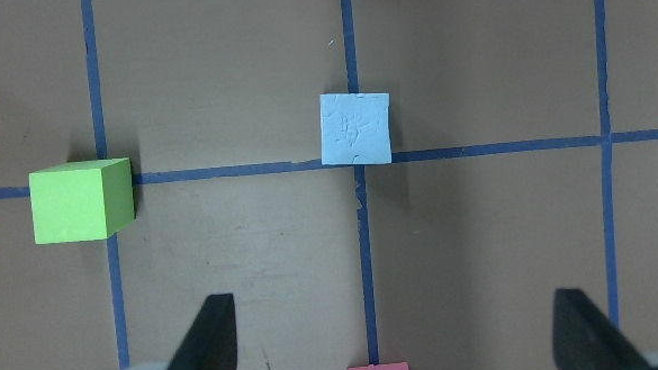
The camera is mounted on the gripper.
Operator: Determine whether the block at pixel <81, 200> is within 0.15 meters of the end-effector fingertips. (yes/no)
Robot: no
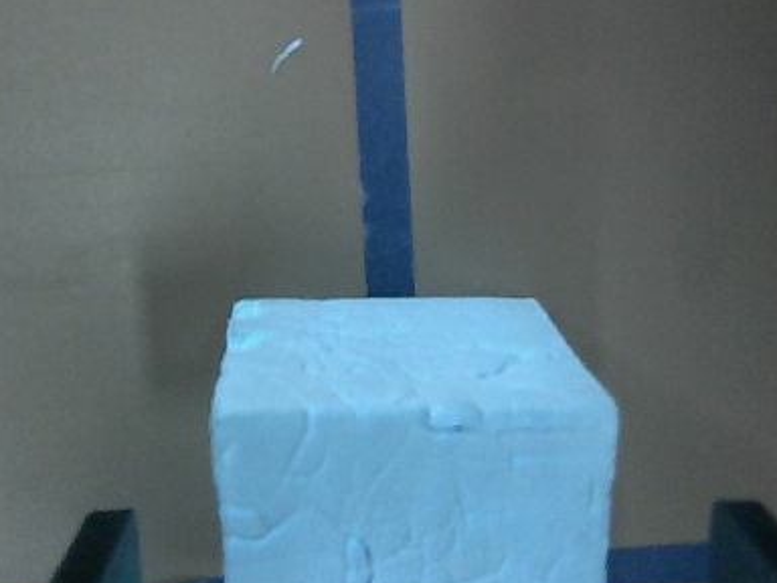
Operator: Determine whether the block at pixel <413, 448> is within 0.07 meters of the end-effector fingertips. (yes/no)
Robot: yes
